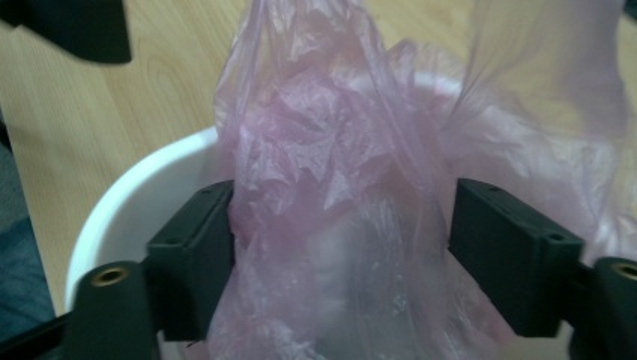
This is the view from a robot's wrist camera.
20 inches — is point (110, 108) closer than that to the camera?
Yes.
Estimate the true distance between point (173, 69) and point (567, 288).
About 12.7 inches, straight-line.
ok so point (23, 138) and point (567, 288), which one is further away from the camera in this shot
It's point (23, 138).
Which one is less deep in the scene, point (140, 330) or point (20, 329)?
point (140, 330)
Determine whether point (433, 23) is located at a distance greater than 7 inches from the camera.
Yes.
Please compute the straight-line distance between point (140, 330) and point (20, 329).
roughly 12.4 inches
